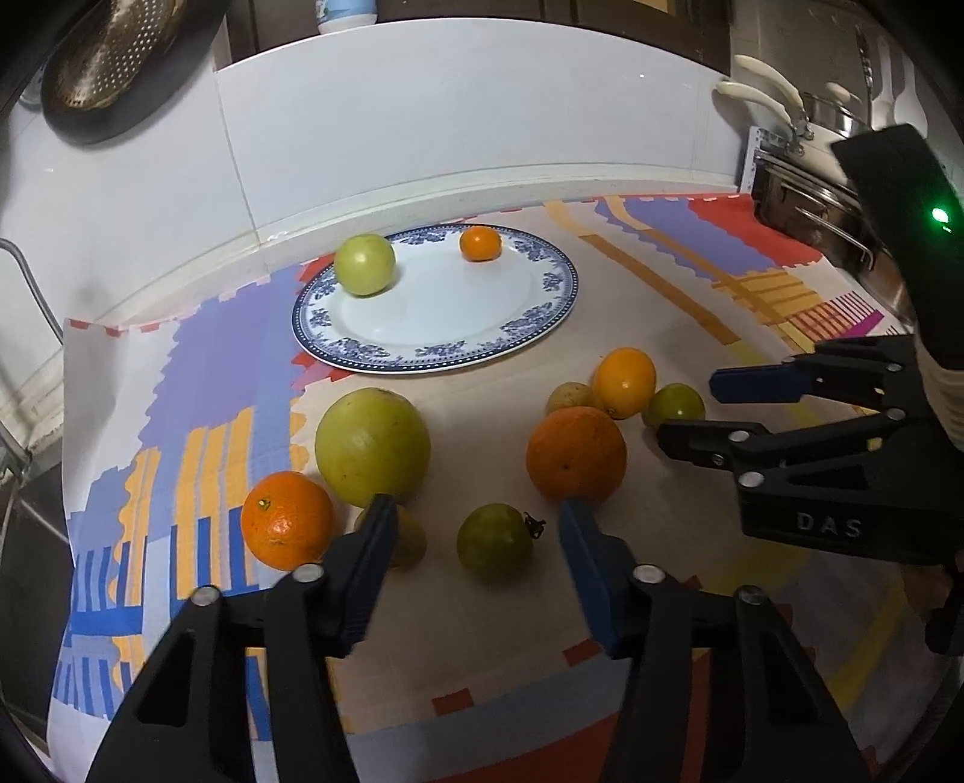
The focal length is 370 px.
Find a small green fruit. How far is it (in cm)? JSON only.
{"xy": [494, 544], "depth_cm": 12.1}
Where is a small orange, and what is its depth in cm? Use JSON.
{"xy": [481, 243], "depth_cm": 28.8}
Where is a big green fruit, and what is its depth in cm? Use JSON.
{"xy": [373, 447], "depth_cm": 13.2}
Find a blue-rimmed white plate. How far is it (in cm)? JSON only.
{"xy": [541, 327], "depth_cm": 21.5}
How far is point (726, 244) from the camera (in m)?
0.341
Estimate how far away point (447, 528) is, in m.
0.149
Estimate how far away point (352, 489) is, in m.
0.134
